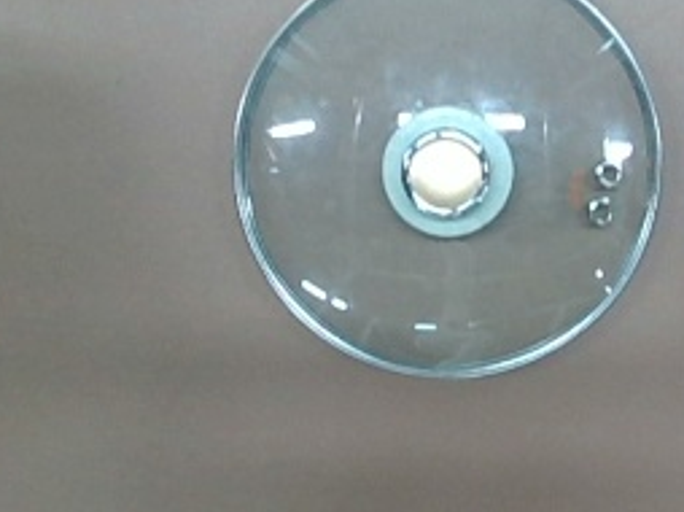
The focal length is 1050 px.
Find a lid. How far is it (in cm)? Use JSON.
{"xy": [448, 138], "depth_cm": 53.5}
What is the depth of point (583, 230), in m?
0.59
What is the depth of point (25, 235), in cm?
59.4
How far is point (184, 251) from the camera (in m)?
0.60
